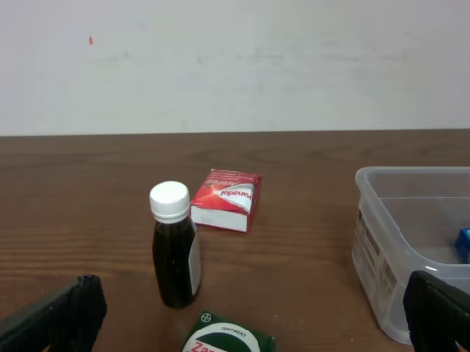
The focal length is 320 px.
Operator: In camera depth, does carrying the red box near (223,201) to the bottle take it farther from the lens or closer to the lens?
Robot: closer
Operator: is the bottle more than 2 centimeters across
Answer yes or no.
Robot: Yes.
